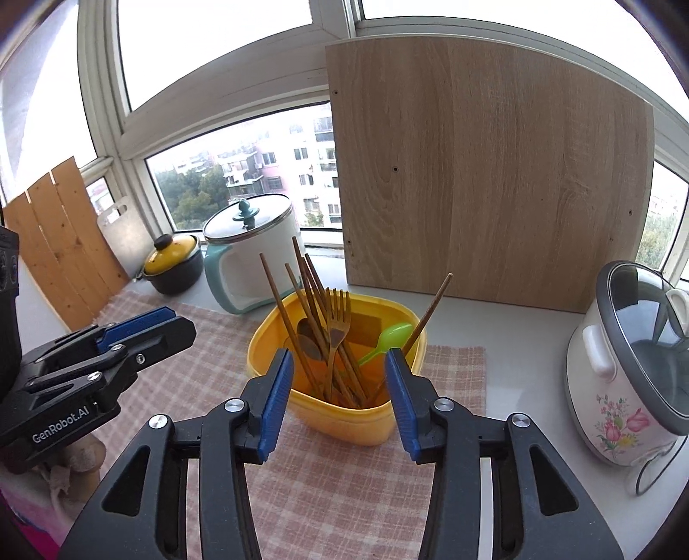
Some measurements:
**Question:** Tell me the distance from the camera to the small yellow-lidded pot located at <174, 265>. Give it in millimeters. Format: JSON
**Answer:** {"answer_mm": 496}

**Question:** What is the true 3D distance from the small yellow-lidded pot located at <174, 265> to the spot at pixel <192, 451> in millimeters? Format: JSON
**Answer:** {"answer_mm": 544}

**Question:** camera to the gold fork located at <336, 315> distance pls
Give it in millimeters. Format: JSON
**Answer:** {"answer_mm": 253}

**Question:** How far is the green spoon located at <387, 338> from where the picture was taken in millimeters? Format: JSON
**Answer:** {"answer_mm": 238}

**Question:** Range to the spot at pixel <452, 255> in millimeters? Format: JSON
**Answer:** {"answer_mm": 384}

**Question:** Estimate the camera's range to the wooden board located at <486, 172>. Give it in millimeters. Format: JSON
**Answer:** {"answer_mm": 298}

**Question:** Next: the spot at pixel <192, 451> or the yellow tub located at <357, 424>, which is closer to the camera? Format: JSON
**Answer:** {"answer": "spot at pixel <192, 451>"}

